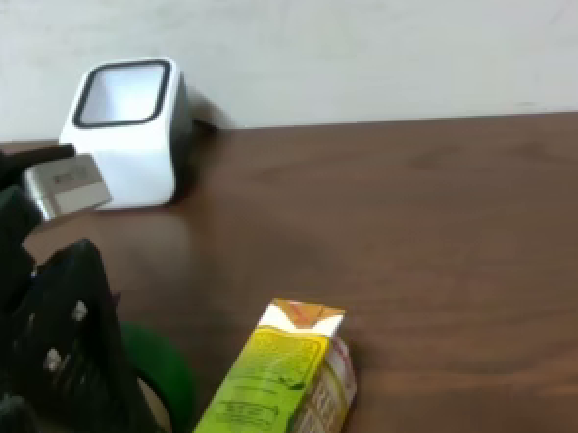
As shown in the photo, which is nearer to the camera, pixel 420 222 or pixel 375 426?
pixel 375 426

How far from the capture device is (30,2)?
1.991 feet

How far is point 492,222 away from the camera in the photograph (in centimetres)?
43.4

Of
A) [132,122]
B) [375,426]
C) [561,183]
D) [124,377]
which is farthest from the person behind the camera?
[132,122]

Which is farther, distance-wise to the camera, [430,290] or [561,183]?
[561,183]

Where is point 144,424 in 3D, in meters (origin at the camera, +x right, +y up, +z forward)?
(-0.052, -0.076, 0.239)

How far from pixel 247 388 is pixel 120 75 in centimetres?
37.6

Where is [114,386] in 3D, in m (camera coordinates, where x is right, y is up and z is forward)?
(-0.060, -0.060, 0.229)

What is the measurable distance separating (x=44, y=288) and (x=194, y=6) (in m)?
0.43

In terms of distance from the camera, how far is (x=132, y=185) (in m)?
0.51

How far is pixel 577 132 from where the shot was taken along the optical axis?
1.765 feet

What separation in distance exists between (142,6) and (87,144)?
16.6cm

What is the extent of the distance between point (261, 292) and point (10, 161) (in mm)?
188

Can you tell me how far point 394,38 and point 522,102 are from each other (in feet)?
0.44

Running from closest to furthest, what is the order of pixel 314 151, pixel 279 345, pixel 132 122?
pixel 279 345, pixel 132 122, pixel 314 151

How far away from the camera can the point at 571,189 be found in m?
0.46

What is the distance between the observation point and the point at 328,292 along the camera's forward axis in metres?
0.39

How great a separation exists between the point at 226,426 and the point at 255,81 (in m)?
0.43

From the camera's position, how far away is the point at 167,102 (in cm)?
51.6

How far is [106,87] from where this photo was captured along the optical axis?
0.55m

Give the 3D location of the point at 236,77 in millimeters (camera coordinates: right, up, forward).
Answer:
(-49, 132, 612)

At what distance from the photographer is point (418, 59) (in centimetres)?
57.3

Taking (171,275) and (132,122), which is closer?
(171,275)
